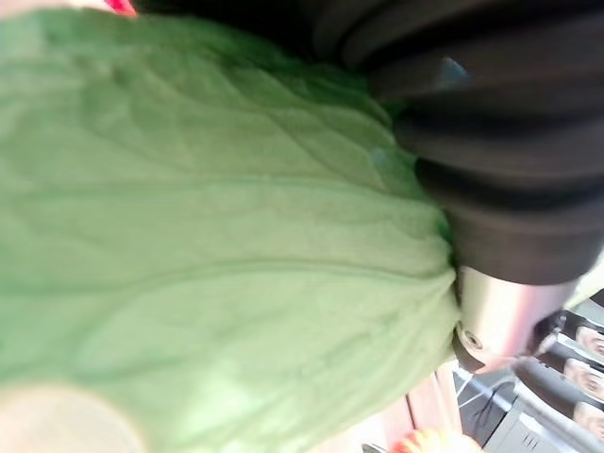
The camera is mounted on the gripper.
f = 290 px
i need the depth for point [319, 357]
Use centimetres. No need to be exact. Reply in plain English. Measured from the camera, point [319, 357] is 8 centimetres away.
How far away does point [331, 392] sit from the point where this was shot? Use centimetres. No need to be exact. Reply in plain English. Seen from the camera, point [331, 392] lies at a depth of 9 centimetres.
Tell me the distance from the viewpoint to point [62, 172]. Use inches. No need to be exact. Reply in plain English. Relative to the camera, point [62, 172] sits at a depth of 3 inches.
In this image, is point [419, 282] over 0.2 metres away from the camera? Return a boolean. false
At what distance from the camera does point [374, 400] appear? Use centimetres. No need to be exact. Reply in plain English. The distance between the lens and point [374, 400] is 10 centimetres.
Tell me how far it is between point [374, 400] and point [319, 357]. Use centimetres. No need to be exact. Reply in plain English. As the crow flies, point [374, 400] to point [319, 357] is 3 centimetres.
